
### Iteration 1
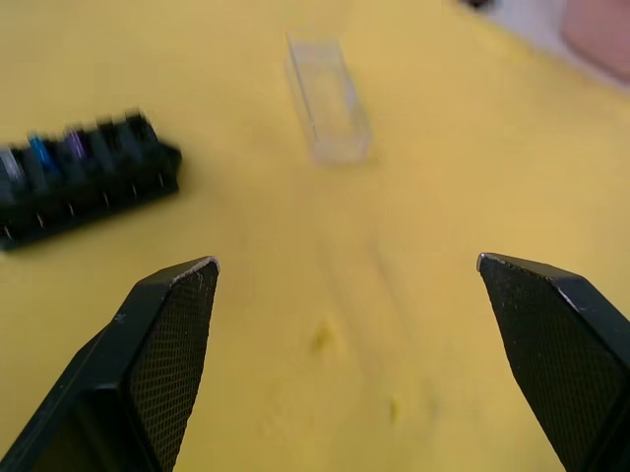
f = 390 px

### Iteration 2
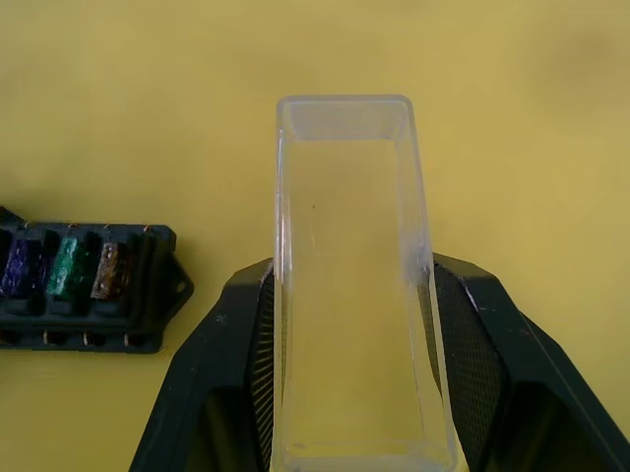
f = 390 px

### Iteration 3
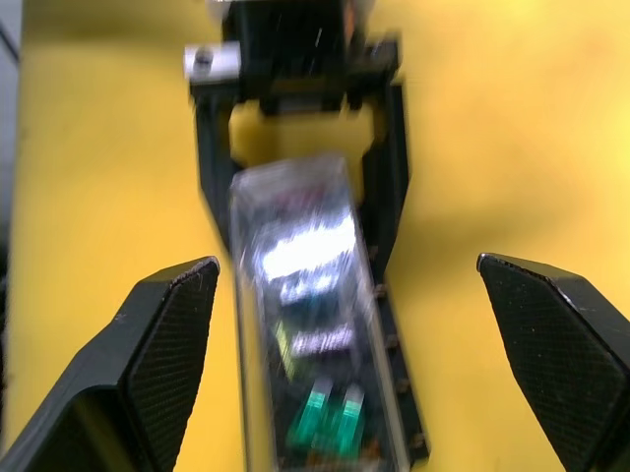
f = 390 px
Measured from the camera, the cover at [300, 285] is 126 millimeters away.
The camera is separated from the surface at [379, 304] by 136 millimeters.
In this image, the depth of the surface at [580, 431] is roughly 66 millimeters.
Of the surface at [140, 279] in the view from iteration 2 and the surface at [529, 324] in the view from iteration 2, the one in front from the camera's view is the surface at [529, 324] in the view from iteration 2.
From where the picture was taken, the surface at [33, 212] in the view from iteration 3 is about 168 millimeters away.
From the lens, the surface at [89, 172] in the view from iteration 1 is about 189 millimeters away.
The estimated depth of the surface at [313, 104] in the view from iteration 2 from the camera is 109 millimeters.
